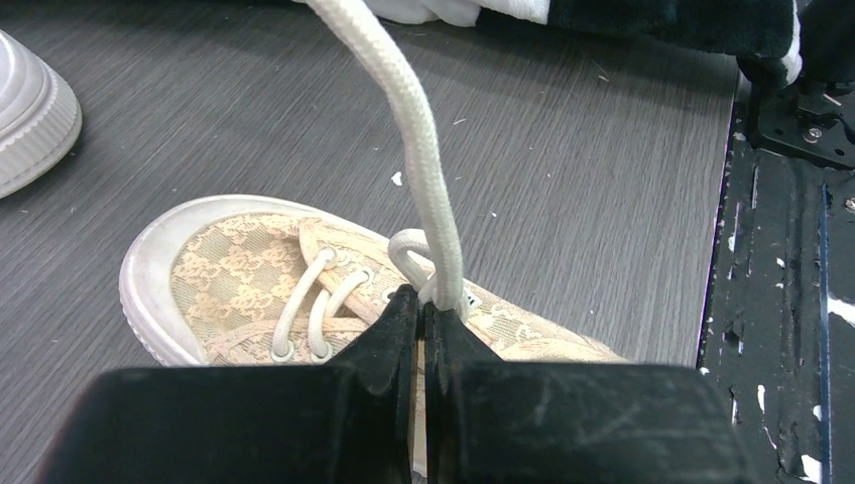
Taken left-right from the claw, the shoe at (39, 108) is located 20.7 centimeters left.
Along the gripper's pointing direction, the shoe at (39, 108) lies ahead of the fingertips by 12.4 centimeters.
